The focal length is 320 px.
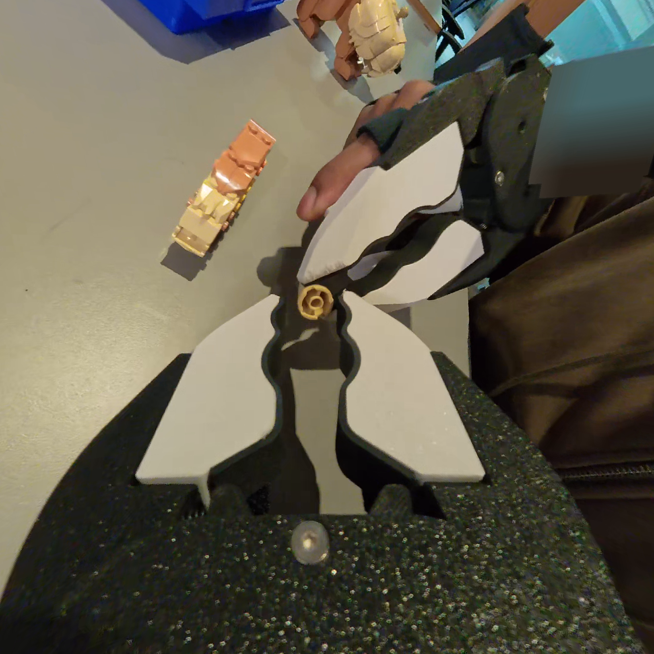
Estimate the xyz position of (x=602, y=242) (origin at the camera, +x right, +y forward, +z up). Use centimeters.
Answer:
(21.7, 26.5, 6.7)

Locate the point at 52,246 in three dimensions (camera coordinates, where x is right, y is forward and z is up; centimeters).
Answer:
(-11.4, 12.9, 3.3)

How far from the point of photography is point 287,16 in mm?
354

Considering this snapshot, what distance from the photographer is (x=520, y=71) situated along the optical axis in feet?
0.493

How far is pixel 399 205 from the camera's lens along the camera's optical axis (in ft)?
0.453

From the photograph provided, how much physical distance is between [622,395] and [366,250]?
0.633 feet

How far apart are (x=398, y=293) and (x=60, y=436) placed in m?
0.144

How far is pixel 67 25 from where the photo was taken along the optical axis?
0.568 ft

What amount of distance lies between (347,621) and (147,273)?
0.151m

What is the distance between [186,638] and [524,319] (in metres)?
0.306

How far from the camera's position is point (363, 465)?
2.81 inches

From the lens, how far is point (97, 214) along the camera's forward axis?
0.145 metres

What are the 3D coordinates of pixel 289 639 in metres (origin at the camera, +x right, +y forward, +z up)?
(-0.005, 0.041, -0.039)

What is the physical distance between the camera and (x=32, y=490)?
3.93 inches

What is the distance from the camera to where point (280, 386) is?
0.561ft

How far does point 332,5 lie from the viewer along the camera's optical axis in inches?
13.38

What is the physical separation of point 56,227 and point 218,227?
0.067 metres

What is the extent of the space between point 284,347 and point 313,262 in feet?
0.205
